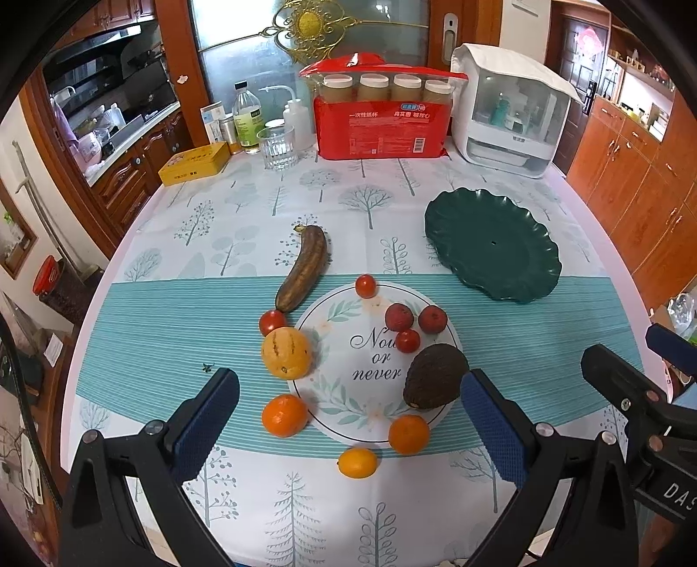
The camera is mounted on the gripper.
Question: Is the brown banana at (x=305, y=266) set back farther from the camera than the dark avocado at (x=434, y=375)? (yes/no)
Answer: Yes

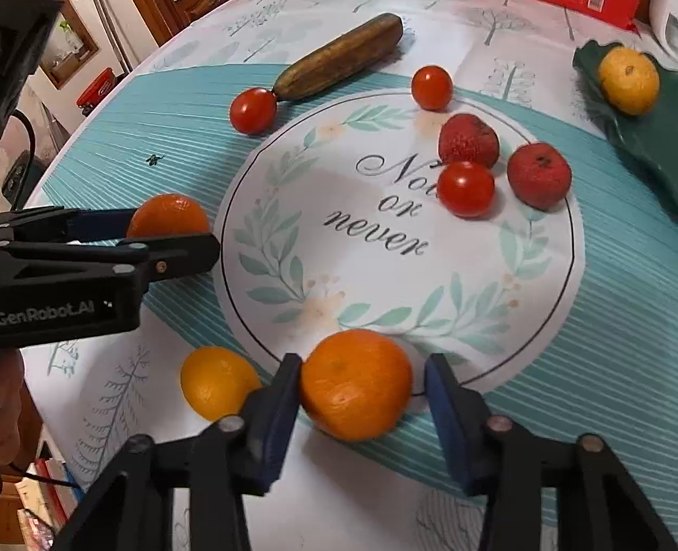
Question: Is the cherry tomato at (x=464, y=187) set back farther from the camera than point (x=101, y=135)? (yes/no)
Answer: No

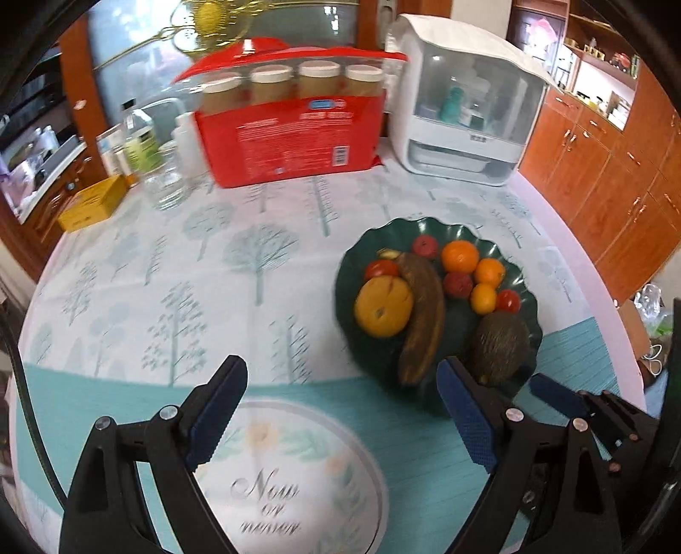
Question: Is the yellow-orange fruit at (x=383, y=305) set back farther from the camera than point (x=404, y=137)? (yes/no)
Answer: No

